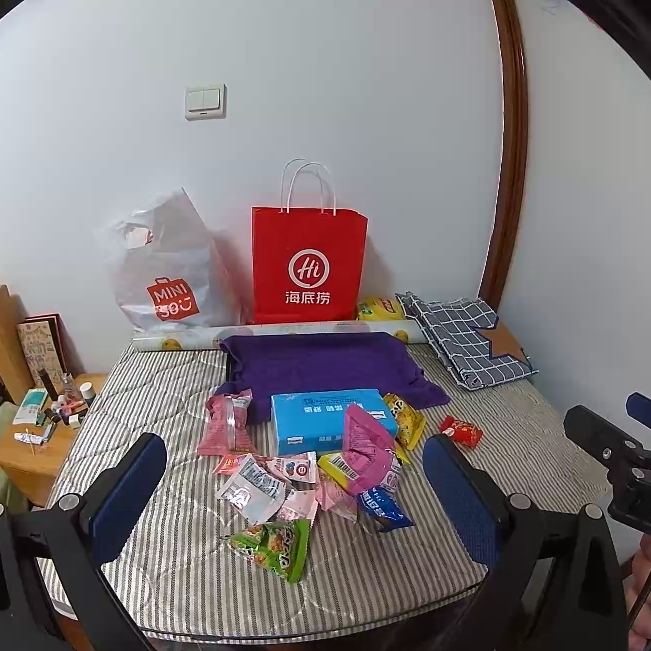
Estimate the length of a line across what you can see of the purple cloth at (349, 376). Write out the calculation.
Physical size ≈ 33.3 cm
Edge pixels: (230, 380), (422, 375)
Size in pixels = √((422 − 230)² + (380 − 375)²) = 192 px
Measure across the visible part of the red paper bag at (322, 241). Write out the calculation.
Physical size ≈ 22.8 cm
Edge pixels: (252, 243), (365, 240)
Size in pixels = √((365 − 252)² + (243 − 240)²) = 113 px
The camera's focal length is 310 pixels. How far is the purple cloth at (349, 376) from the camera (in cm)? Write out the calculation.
Depth = focal length × physical size ÷ size in pixels = 310 × 33.3 ÷ 192 = 53.8 cm
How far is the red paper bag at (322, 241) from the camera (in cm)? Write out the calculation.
Depth = focal length × physical size ÷ size in pixels = 310 × 22.8 ÷ 113 = 62.5 cm
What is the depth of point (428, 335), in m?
0.642
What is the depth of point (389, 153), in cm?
59.0
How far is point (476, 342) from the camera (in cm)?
63.4
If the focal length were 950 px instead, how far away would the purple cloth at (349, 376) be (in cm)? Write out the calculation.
Depth = focal length × physical size ÷ size in pixels = 950 × 33.3 ÷ 192 = 164.8 cm
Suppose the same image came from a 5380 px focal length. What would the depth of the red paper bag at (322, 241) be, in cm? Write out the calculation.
Depth = focal length × physical size ÷ size in pixels = 5380 × 22.8 ÷ 113 = 1085.5 cm
